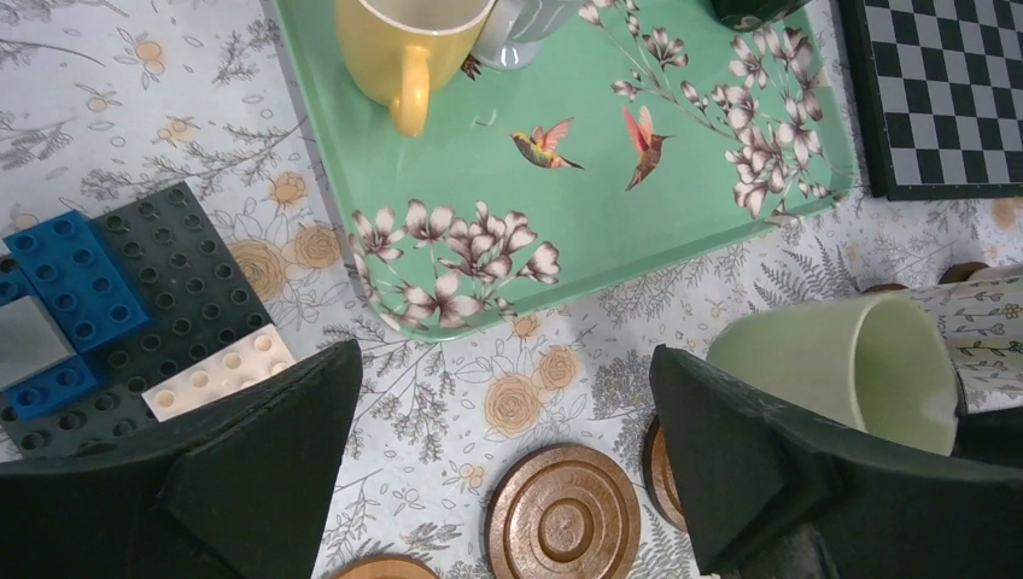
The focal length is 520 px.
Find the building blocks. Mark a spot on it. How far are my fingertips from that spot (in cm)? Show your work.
Where the fingertips would meet: pixel (506, 360), depth ≈ 14.9 cm
Building blocks: pixel (121, 302), depth ≈ 25.2 cm
Forward = object depth - fingertip depth = 25.2 - 14.9 = 10.3 cm
Right of the fingertips ≈ -19.1 cm
Down from the fingertips ≈ -1.5 cm
Straight-line distance = sqrt(forward^2 + right^2 + down^2) = sqrt(10.3^2 + (-19.1)^2 + (-1.5)^2) = 21.8 cm
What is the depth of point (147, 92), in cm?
29.4
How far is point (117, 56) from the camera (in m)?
0.290
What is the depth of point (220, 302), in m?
0.285
